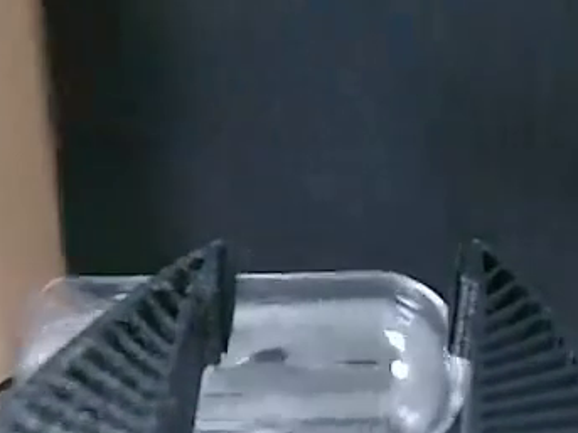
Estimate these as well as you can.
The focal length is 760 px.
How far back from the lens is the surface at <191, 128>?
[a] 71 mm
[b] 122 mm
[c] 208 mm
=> [c]
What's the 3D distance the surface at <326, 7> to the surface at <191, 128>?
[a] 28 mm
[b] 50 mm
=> [b]
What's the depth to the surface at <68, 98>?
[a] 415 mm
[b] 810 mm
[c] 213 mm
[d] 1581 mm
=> [c]
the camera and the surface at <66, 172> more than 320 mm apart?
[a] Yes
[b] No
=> [b]
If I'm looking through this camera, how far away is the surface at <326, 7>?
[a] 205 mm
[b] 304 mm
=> [a]
